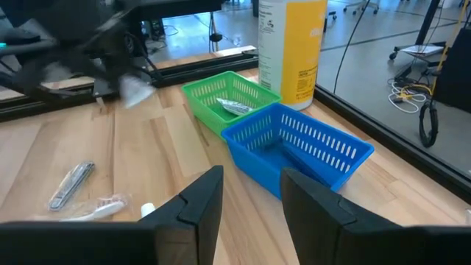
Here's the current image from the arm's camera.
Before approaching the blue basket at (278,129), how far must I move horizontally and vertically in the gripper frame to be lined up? 2.3 inches right, 2.7 inches down
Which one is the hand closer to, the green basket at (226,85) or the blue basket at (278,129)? blue basket
